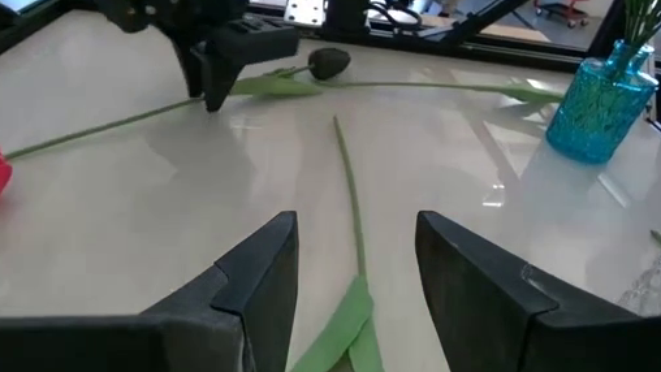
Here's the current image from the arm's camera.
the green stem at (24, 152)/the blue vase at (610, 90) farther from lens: The blue vase
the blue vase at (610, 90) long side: 10.9cm
